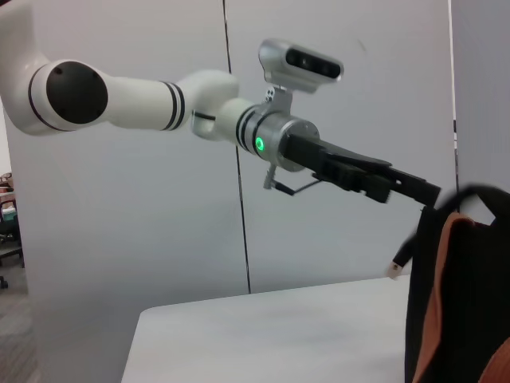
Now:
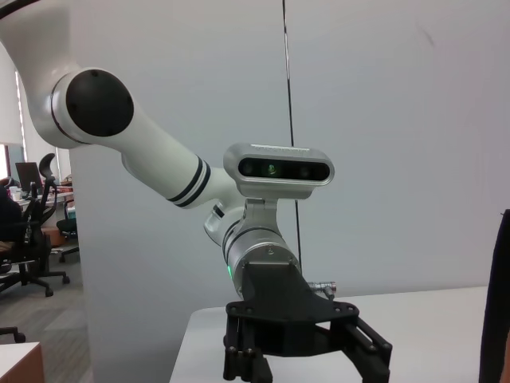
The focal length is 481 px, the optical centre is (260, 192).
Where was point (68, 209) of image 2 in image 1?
[4, 210]
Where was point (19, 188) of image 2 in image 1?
out of view
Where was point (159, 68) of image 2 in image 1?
[102, 70]
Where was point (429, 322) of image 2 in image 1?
[367, 309]
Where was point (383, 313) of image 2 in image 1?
[325, 302]
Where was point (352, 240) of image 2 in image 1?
[296, 235]
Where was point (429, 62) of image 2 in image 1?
[362, 67]
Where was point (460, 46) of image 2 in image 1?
[390, 52]
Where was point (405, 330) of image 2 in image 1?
[344, 318]
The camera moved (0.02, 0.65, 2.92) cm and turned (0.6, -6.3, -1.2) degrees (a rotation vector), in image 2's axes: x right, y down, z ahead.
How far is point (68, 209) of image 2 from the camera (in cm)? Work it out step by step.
Match in image 1: (4, 210)
Lens distortion: small
With the camera's turn undone = (4, 210) rotated by (-0.6, 6.3, 1.2) degrees = (68, 209)
Disparity in x = 68 - 68 = 0 px, too small to triangulate
Depth by eye ≈ 466.0 cm
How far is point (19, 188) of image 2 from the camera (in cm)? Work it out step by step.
Match in image 1: out of view, so can't triangulate
Depth by eye ≈ 448.6 cm
